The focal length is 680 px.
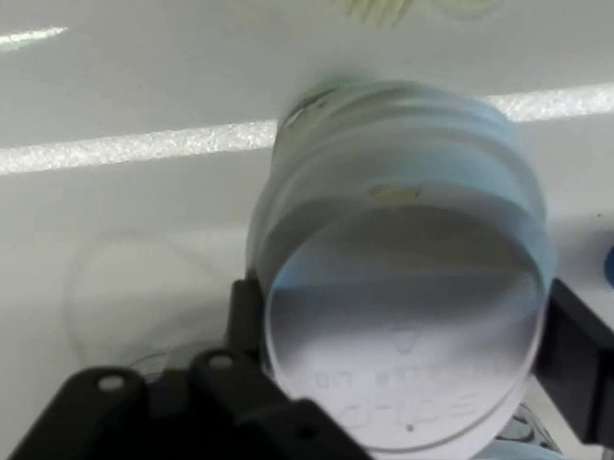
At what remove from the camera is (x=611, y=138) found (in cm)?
27.5

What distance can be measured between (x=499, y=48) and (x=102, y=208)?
0.173 metres

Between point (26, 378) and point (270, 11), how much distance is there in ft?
0.678

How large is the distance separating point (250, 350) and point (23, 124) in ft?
0.614

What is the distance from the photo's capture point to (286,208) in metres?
0.158

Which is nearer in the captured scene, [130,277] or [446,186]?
[446,186]

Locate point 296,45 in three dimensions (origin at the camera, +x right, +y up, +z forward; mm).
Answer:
(-4, 71, 260)

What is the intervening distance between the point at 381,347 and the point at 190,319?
0.542 feet

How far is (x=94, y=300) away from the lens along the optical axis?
304mm

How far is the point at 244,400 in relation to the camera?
10.8cm

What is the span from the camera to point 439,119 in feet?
0.544

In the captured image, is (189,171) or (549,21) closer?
(549,21)

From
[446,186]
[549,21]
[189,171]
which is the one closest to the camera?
[446,186]

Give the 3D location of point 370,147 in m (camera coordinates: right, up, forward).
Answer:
(0.015, 0.019, 0.159)

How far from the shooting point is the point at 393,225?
0.150m

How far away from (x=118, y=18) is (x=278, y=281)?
152 mm

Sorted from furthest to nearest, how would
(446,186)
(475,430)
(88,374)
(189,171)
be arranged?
(189,171)
(475,430)
(446,186)
(88,374)

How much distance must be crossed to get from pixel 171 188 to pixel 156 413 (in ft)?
0.582

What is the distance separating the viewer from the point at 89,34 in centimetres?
25.7

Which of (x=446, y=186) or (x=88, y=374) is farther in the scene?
(x=446, y=186)

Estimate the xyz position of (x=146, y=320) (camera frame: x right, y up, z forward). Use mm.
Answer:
(-74, -42, 309)

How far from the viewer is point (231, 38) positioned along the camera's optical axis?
10.17 inches

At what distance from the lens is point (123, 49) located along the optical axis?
0.260 meters
